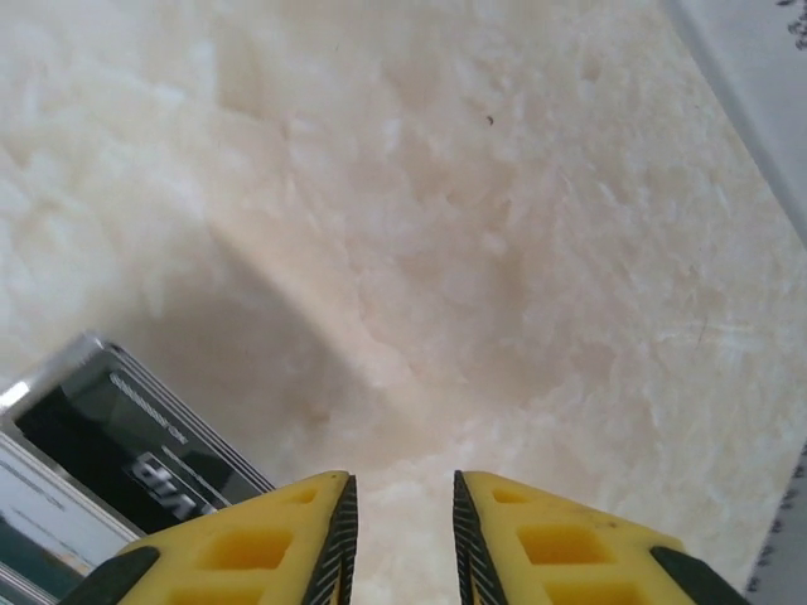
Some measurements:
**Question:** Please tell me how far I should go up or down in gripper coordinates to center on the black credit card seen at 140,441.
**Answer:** 0.03 metres down

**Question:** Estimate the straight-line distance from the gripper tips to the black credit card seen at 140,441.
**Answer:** ~0.09 metres

